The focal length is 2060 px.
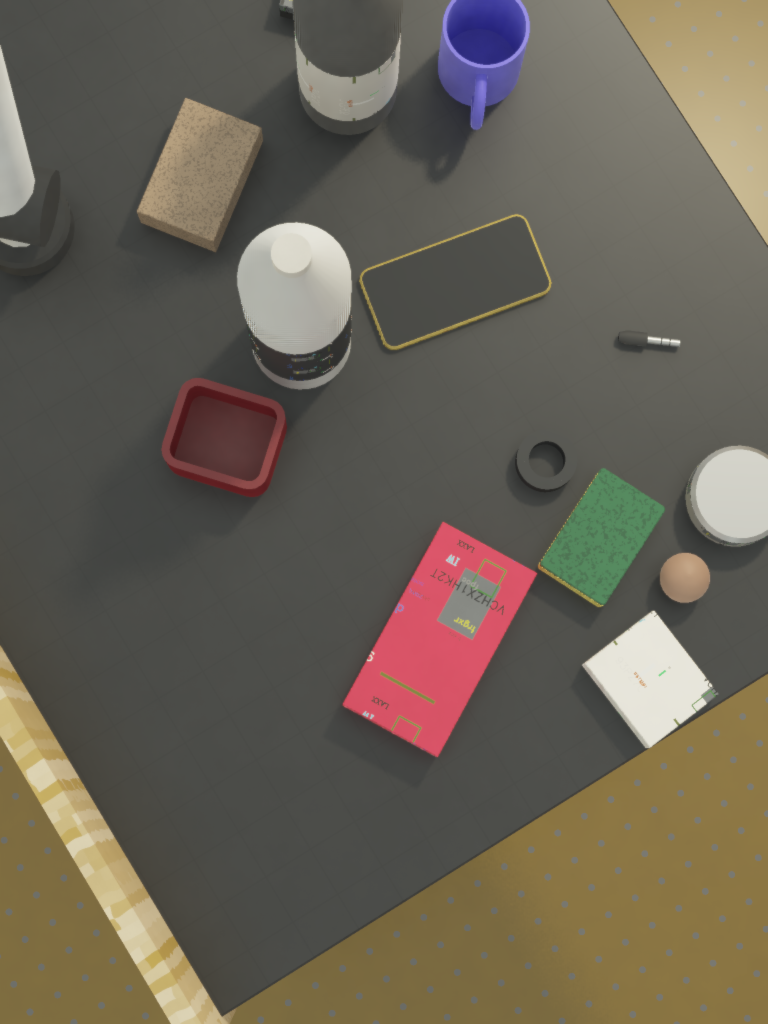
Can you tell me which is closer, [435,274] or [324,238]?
[324,238]

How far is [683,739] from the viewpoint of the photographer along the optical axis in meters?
2.669

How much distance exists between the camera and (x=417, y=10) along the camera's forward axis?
1.861m

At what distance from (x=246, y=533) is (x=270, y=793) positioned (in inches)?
8.89

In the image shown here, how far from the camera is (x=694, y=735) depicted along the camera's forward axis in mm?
2670

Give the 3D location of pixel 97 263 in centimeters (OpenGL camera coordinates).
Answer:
(-25.4, 22.0, -182.7)

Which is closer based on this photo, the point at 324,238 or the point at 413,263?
the point at 324,238

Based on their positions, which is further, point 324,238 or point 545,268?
point 545,268

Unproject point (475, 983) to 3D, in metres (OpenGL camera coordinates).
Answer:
(0.116, -0.600, -2.626)

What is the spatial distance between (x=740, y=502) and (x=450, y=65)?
0.453 meters

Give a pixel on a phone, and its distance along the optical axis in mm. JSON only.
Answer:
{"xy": [455, 282], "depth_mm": 1822}

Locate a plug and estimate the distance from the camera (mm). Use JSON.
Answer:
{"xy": [645, 339], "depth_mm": 1814}

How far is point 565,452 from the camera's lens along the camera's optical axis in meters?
1.794

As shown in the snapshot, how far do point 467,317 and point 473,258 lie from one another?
0.176 ft

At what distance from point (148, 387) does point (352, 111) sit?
0.299m

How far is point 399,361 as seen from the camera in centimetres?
182.1

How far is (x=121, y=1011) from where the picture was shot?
2.615 metres

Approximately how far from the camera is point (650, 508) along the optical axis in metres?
1.781

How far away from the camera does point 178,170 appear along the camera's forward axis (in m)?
1.799
